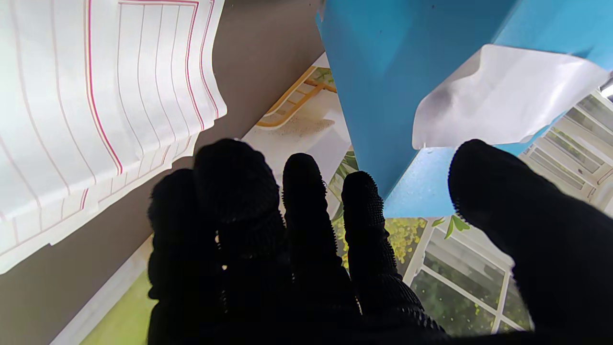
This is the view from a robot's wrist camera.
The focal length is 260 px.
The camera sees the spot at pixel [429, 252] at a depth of 509 millimeters.
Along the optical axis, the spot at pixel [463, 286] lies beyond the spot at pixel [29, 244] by 271 millimeters.
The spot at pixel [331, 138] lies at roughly 599 millimeters from the camera.
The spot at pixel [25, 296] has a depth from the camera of 263 millimeters.
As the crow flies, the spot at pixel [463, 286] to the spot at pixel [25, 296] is 629 millimeters.
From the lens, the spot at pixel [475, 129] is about 111 millimeters away.
